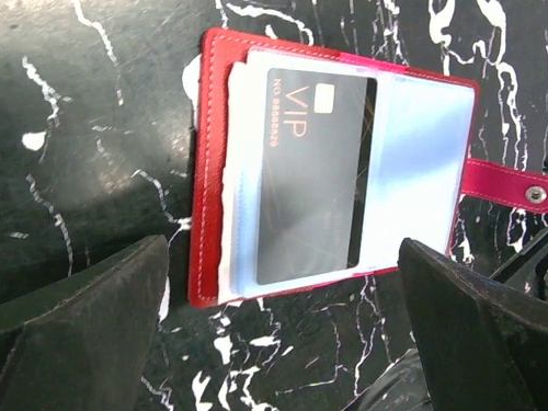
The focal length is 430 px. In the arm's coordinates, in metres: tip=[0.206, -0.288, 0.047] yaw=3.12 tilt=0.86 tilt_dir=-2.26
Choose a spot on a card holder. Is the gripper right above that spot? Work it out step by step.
Card holder: pixel (489, 181)
Where the gripper would land: (250, 232)
Gap right in the image ≈ 0.139 m
Gap up in the image ≈ 0.008 m
Image right, in the arm's axes = (cos(yaw), sin(yaw)) = (cos(3.12), sin(3.12)) = (-1.000, 0.022)
Image up, in the arm's axes = (-sin(yaw), cos(yaw)) = (-0.022, -1.000)
Move = gap right * image right + gap up * image up = 0.139 * (-1.000, 0.022) + 0.008 * (-0.022, -1.000) = (-0.139, -0.005) m
Target = tip + move = (0.206, -0.288) + (-0.139, -0.005) = (0.067, -0.293) m
Distance to move = sqrt((-0.139)^2 + (-0.005)^2) = 0.139 m
Lined up (within 0.02 m)? 0.139 >= 0.02, so no
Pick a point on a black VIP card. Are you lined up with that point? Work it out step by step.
Black VIP card: pixel (319, 122)
Where the gripper would land: (250, 232)
Gap right in the image ≈ 0.030 m
Gap up in the image ≈ 0.042 m
Image right, in the arm's axes = (cos(yaw), sin(yaw)) = (cos(3.12), sin(3.12)) = (-1.000, 0.022)
Image up, in the arm's axes = (-sin(yaw), cos(yaw)) = (-0.022, -1.000)
Move = gap right * image right + gap up * image up = 0.030 * (-1.000, 0.022) + 0.042 * (-0.022, -1.000) = (-0.031, -0.041) m
Target = tip + move = (0.206, -0.288) + (-0.031, -0.041) = (0.175, -0.329) m
Distance to move = sqrt((-0.031)^2 + (-0.041)^2) = 0.051 m
Lined up (within 0.02 m)? 0.051 >= 0.02, so no
